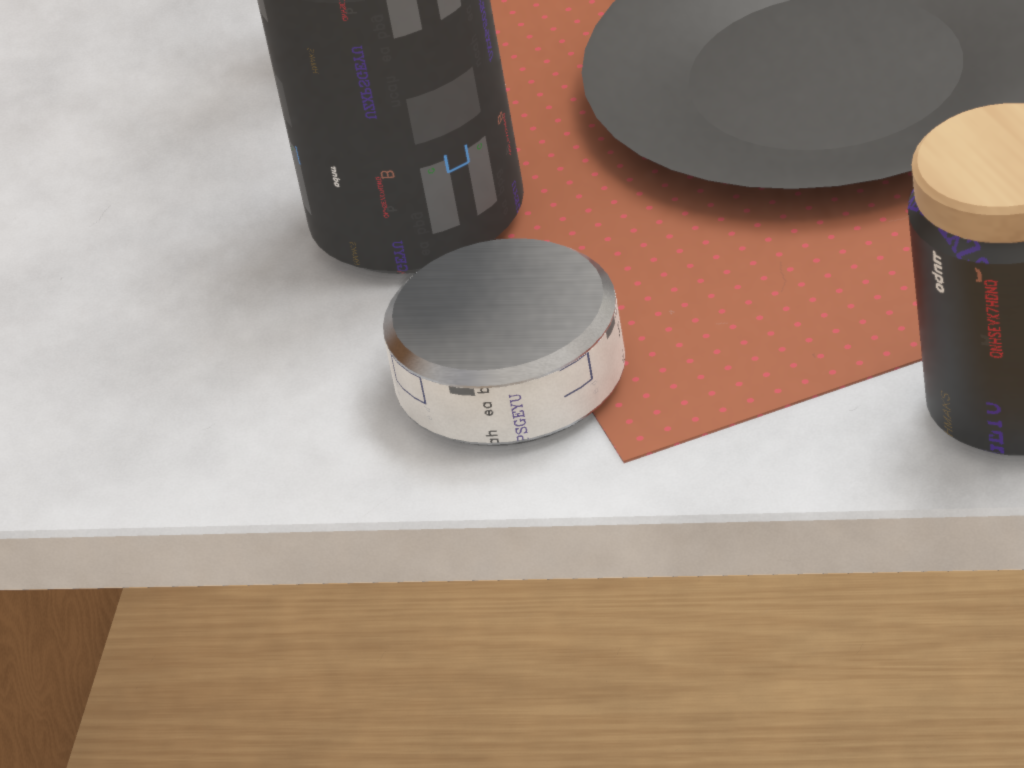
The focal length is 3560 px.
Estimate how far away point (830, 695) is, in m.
2.268
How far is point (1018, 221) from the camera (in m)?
1.162
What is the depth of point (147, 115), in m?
1.477
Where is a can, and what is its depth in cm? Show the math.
Location: (504, 342)
Endpoints: (389, 361), (619, 323)
Size in the image = √((619 − 389)² + (361 − 323)²) = 233 px
Physical size ≈ 8.4 cm
Distance = focal length × physical size ÷ size in the image = 3560 × 8.4 ÷ 233 = 128.3 cm
